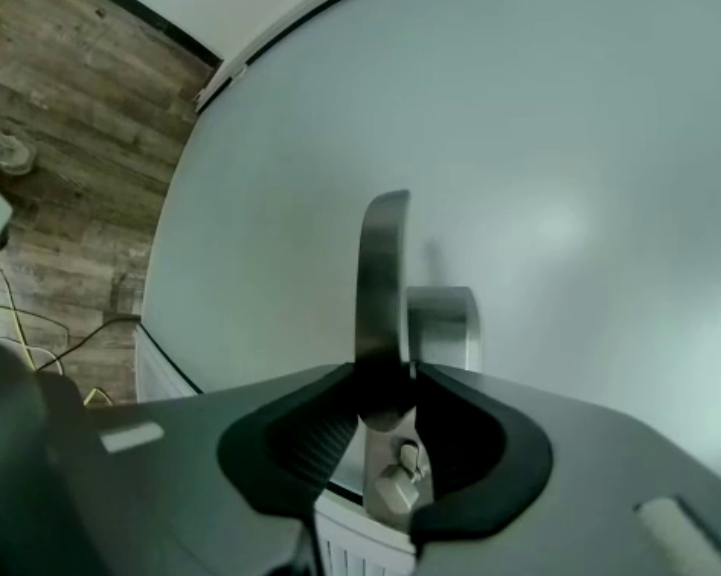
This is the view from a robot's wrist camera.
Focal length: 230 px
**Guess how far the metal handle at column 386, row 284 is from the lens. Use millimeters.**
86 mm

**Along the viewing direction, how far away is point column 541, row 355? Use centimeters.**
11.6 cm

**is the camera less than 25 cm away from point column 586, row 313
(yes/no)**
yes

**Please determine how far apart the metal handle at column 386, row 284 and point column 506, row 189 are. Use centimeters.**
12.0 cm

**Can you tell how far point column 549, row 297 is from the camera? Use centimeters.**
11.5 cm

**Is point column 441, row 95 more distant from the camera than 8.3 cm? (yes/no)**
yes

